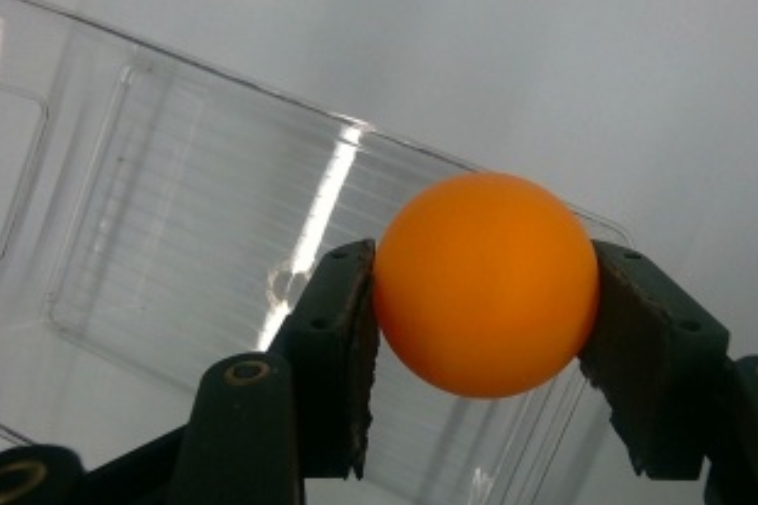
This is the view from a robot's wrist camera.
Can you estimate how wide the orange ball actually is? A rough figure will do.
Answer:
3cm
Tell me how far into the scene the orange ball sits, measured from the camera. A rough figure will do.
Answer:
7cm
